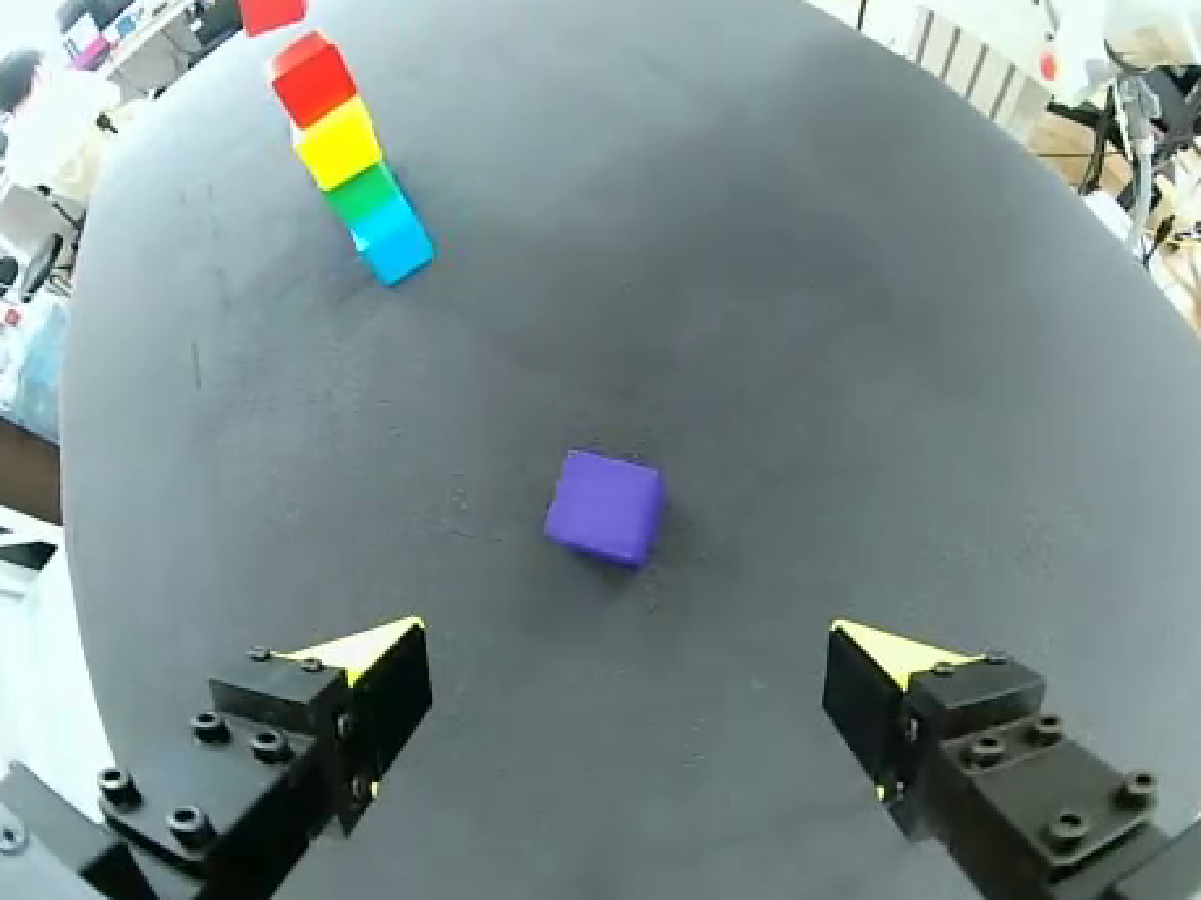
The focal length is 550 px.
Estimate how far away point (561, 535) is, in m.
0.171
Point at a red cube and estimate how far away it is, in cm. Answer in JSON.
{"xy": [312, 77], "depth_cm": 16.0}
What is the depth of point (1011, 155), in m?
0.245
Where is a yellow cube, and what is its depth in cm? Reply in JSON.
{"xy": [341, 142], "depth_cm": 18.5}
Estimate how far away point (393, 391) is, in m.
0.231
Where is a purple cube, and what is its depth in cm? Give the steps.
Pixel: (608, 501)
Edge pixels: (556, 495), (655, 520)
Size in pixels = √((655 − 556)² + (520 − 495)²) = 102 px
Real size ≈ 3.3 cm
Distance = focal length × real size / size in pixels = 550 × 3.3 / 102 = 17.8 cm
